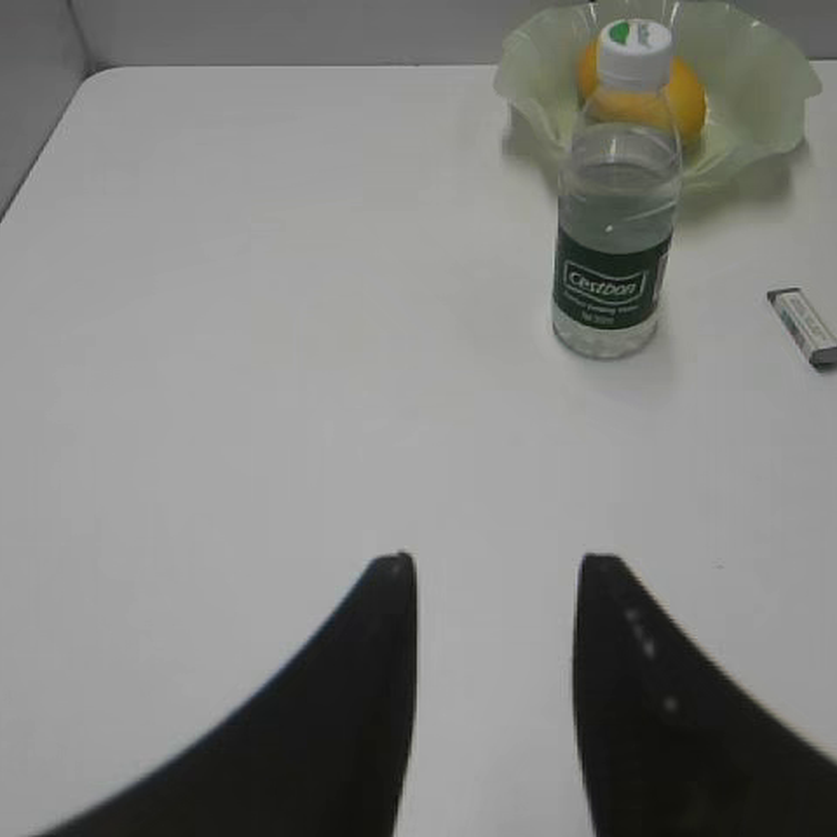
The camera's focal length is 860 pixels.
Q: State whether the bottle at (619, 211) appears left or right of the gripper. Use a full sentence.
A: Relative to my fingers, the bottle at (619, 211) is on my right.
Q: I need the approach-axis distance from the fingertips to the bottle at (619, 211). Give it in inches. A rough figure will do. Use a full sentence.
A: The forward distance from the fingertips along the gripper's pointing direction to the bottle at (619, 211) is 12 inches.
